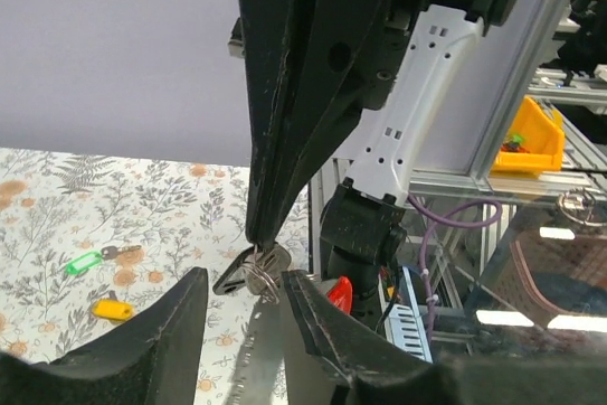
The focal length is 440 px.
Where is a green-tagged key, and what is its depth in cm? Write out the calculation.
Location: (78, 265)
Edges: (67, 271), (100, 254)
Size in the image = √((100 - 67)² + (271 - 254)²) = 37 px
Real size ≈ 4.6 cm
Depth = focal length · real size / size in the image = 440 · 4.6 / 37 = 54.7 cm
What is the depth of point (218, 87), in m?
0.736
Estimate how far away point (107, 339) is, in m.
0.085
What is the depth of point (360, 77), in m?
0.176
